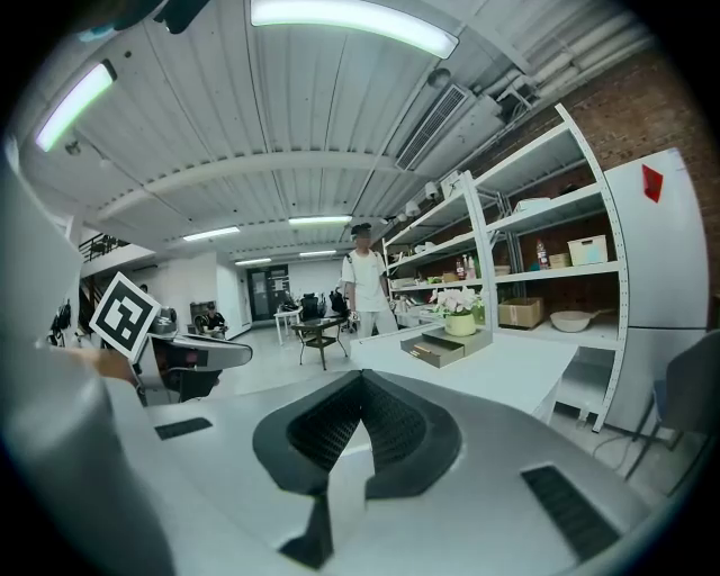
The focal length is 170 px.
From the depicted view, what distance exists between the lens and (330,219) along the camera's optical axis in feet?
10.259

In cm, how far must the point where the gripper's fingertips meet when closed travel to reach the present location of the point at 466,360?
54.6

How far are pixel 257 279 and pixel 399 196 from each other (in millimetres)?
5105

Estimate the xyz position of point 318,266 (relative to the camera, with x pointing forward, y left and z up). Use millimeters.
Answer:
(5511, 1389, 723)

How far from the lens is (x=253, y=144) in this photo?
144.8cm

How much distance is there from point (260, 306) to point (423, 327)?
5843 millimetres

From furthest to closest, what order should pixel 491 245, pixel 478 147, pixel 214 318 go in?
pixel 214 318, pixel 478 147, pixel 491 245

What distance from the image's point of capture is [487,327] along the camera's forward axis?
125.5 centimetres

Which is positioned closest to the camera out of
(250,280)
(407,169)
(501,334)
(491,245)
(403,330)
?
(501,334)

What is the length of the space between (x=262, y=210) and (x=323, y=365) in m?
3.075

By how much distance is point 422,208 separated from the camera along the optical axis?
290.2 centimetres

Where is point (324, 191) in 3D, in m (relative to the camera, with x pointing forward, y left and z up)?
(2.790, 0.653, 1.728)

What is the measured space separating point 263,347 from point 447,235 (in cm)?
432.4

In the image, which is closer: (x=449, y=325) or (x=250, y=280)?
(x=449, y=325)

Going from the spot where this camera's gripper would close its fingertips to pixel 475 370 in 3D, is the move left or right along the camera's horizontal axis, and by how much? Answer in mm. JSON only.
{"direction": "right", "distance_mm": 338}

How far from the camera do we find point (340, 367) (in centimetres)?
230.9

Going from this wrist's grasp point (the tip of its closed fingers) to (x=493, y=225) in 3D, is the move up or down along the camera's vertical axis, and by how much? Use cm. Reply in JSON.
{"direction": "up", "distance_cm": 54.9}

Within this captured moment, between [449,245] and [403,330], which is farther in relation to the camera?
[449,245]

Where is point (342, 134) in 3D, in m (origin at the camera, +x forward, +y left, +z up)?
(1.613, 0.218, 1.825)

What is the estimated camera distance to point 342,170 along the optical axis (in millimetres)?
2306

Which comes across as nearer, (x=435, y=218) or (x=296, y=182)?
(x=435, y=218)

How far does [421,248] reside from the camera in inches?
88.19

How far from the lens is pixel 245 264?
204.92 inches

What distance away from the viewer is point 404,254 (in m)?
2.810

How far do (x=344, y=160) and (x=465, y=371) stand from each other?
2.458 m

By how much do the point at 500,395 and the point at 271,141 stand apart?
104.82 inches

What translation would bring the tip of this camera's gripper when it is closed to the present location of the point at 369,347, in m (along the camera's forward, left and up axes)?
(0.677, -0.048, -0.229)
